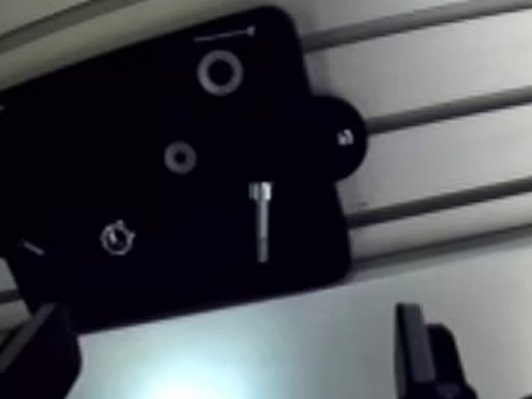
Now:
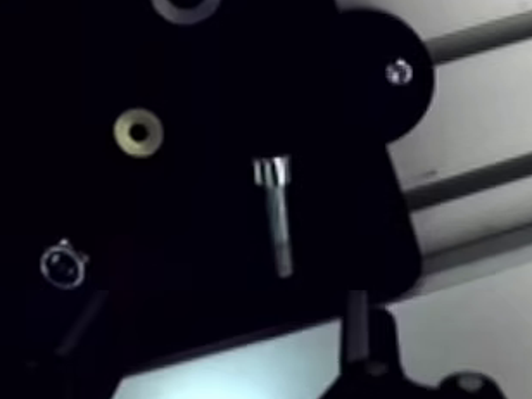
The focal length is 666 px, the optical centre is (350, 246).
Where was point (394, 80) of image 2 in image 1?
[341, 142]
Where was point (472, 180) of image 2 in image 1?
[391, 212]
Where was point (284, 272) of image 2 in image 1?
[261, 258]
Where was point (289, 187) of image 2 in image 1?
[271, 202]
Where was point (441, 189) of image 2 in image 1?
[370, 215]
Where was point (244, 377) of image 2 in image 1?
[227, 332]
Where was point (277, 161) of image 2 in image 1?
[264, 185]
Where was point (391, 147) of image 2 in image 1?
[338, 184]
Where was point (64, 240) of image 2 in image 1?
[120, 221]
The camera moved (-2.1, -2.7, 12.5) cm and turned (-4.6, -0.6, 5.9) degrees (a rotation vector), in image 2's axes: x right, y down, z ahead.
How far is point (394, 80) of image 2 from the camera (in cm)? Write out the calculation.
In image 1: (341, 142)
Lens distortion: small
Corrected for the turn = (341, 142) rotated by (4.6, 0.6, -5.9) degrees = (334, 88)
Disparity in x = 334 - 394 = -60 px
Pixels from centre = 334 - 350 = -16 px
Depth = (focal length * move right - pixels from centre * move ahead) / disparity = (666 * (-2.1) - (-16) * 12.5) / (-60) = (-1398.6 - (-200)) / (-60) = -1198.6 / (-60) = 20.0 cm
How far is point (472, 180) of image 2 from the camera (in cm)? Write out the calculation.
In image 1: (391, 212)
Lens distortion: small
Corrected for the turn = (391, 212) rotated by (4.6, 0.6, -5.9) degrees = (392, 154)
Disparity in x = 392 - 472 = -80 px
Pixels from centre = 392 - 350 = 42 px
Depth = (focal length * move right - pixels from centre * move ahead) / disparity = (666 * (-2.1) - 42 * 12.5) / (-80) = (-1398.6 - 525) / (-80) = -1923.6 / (-80) = 24.0 cm
